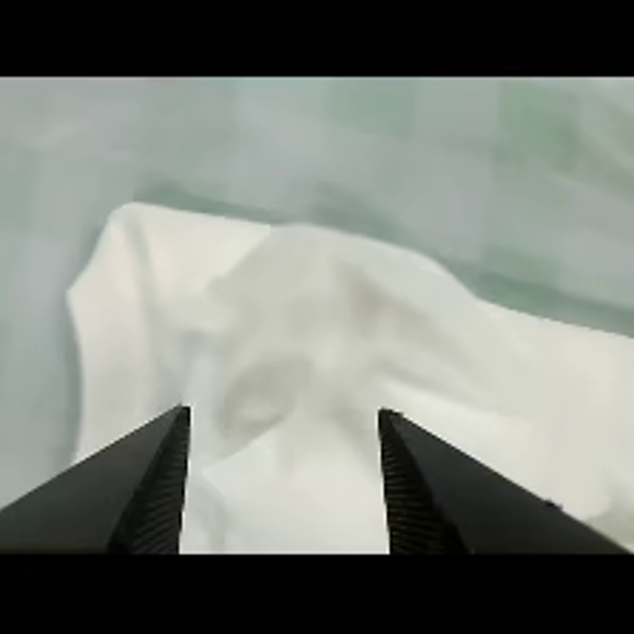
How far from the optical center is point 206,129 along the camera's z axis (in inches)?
11.88

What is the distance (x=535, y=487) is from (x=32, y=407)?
0.22 meters

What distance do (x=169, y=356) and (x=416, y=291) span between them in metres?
0.11

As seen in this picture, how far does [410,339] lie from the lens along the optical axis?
304 mm

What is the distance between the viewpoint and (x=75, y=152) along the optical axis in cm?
29.4

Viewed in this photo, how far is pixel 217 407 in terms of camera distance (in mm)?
293

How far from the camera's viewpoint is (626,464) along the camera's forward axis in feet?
1.04

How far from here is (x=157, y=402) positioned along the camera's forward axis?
0.949 feet

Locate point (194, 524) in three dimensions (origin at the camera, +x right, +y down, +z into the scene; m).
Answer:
(-0.052, 0.089, 0.288)

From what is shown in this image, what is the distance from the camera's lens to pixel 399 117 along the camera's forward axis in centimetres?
31.4

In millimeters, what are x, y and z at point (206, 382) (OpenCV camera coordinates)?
(-48, 28, 293)

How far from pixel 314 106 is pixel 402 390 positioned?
133mm

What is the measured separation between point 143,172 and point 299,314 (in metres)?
0.09

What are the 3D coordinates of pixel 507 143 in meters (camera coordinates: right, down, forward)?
(0.088, -0.081, 0.322)

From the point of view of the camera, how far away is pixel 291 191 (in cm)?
30.6

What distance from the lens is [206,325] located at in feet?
0.96

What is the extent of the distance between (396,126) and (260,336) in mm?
115

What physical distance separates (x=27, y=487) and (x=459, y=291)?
206 mm
